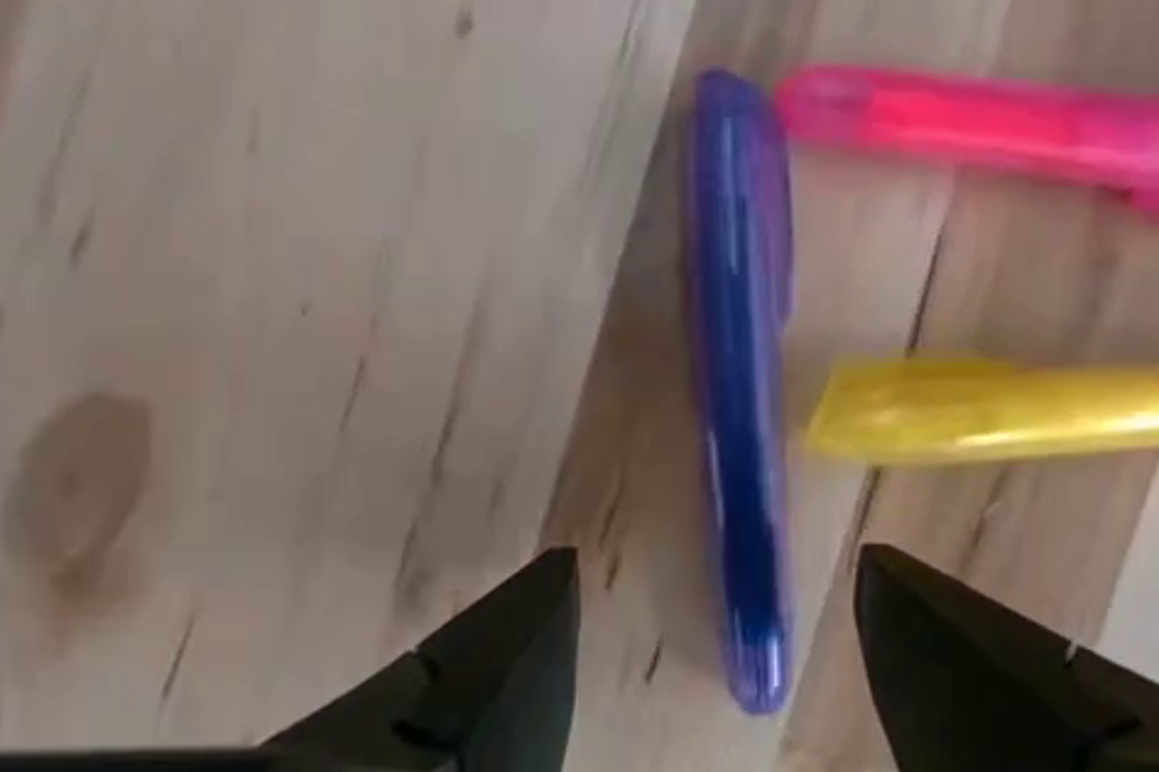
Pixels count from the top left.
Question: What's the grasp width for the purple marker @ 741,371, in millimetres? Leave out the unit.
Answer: 11

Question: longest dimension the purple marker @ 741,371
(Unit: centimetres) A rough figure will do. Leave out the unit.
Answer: 9

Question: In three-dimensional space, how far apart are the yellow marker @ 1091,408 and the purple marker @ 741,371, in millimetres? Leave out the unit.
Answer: 52

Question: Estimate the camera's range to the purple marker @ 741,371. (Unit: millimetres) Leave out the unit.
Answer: 109

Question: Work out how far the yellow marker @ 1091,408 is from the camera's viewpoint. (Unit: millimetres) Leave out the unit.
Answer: 115

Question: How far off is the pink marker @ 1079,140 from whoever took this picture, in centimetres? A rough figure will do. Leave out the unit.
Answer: 11

